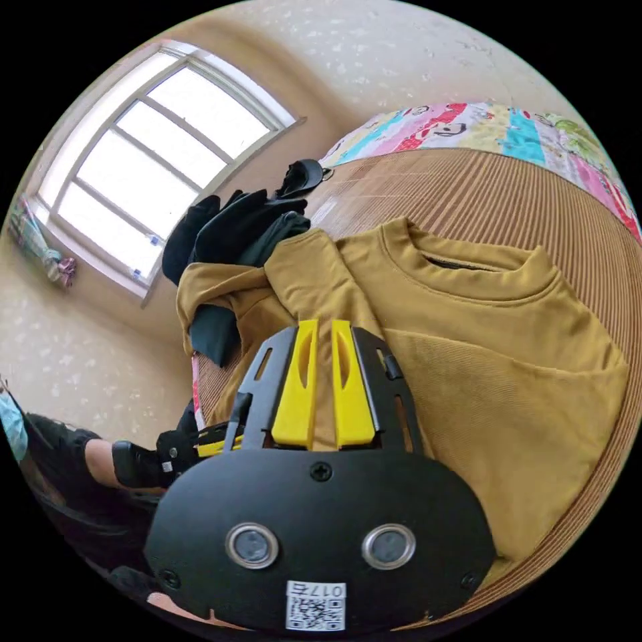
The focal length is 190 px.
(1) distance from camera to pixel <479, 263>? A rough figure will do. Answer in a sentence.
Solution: The camera is 20 centimetres from pixel <479, 263>.
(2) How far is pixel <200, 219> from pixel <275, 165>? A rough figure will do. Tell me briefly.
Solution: Somewhere around 138 centimetres.
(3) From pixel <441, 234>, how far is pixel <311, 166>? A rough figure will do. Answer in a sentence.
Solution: They're about 80 centimetres apart.
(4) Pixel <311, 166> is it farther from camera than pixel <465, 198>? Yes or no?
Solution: yes
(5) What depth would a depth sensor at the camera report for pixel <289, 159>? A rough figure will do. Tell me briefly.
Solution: 128 centimetres.
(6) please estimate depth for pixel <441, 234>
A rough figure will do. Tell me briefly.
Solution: Around 25 centimetres.
